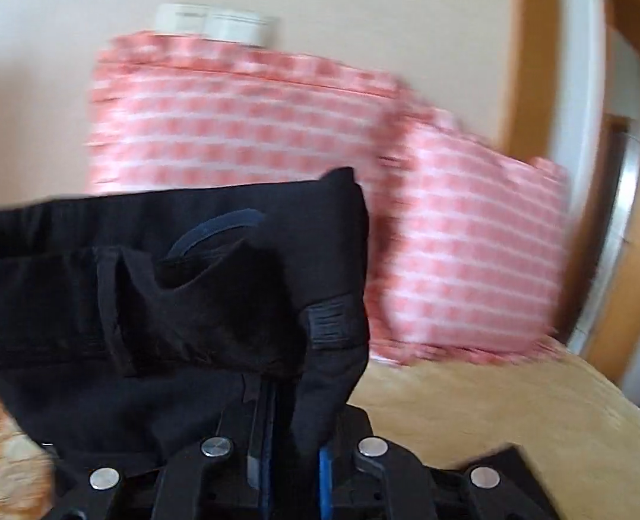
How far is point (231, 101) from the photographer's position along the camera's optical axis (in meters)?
0.497

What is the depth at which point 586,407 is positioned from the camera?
52.7 centimetres

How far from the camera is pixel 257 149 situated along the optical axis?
50.8cm

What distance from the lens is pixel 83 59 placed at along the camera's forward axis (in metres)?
0.468

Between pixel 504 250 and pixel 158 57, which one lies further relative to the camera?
pixel 504 250

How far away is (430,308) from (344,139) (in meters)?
0.303

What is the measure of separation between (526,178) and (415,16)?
1.259 feet

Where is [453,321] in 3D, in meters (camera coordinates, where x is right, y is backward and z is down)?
(0.225, -0.580, 0.099)

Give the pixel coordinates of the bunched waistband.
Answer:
(155,279)

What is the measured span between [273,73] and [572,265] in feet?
2.969

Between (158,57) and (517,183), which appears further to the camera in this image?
(517,183)

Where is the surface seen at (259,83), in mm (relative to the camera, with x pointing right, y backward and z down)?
(-90, -524, -277)

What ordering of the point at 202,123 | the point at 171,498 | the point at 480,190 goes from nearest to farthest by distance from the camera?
the point at 171,498
the point at 202,123
the point at 480,190

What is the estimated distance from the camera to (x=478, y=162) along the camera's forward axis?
0.594 m

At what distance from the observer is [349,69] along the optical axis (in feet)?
1.951

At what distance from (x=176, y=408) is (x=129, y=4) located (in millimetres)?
667

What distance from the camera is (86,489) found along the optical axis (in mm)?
50

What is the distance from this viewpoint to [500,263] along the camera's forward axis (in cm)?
59.4
